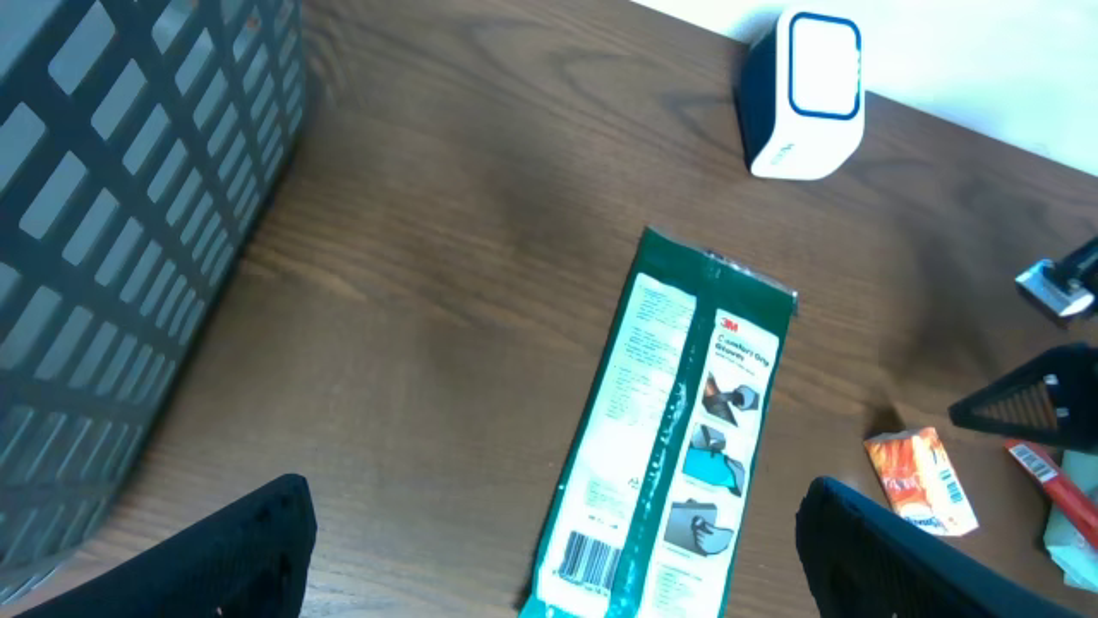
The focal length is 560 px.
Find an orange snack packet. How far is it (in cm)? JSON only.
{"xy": [910, 457], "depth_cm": 41.5}
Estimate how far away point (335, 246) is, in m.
0.39
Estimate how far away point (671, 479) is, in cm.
39.6
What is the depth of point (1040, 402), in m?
0.36
